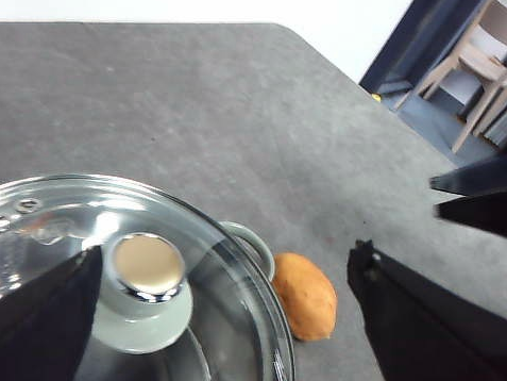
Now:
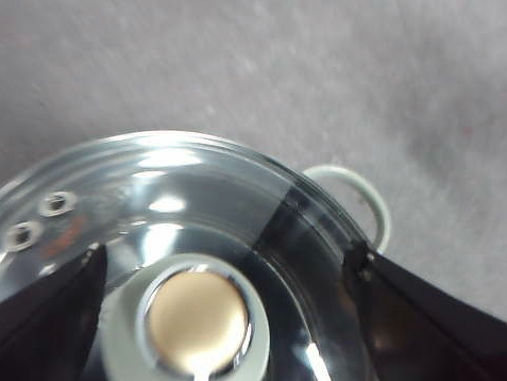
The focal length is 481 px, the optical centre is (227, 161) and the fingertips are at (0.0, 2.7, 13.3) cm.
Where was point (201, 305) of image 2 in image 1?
[152, 256]
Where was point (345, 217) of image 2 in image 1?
[250, 258]
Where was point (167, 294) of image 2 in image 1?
[128, 246]
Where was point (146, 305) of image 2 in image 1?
[112, 251]
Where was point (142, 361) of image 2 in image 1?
[111, 286]
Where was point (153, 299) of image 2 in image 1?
[118, 248]
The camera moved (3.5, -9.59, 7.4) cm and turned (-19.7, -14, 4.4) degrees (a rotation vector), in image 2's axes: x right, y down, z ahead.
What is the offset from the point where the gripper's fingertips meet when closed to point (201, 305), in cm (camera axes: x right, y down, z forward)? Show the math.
Same point in image 1: (152, 256)
Lens distortion: small
Corrected for the turn = (152, 256) rotated by (19.7, 14, -4.4) degrees = (272, 89)
Parallax in y = 89 - 305 = -216 px
Pixels from centre = 89 - 161 = -72 px
Depth = (focal length * move down - pixels from centre * move ahead) / parallax = (481 * (-9.59) - (-72) * 7.4) / (-216) = (-4612.79 - (-532.8)) / (-216) = -4079.99 / (-216) = 18.9 cm
Right of the camera = (x - centre x) * depth / focal length = (201 - 227) * 18.9 / 481 = -1.0 cm
Down from the camera = (y - centre y) * depth / focal length = (305 - 161) * 18.9 / 481 = 5.7 cm
Offset = (right, down, depth) - fingertips = (-1.0, 5.7, 18.9) - (0.0, 2.7, 13.3) = (-1.0, 3.0, 5.6) cm
Between the fingers? no
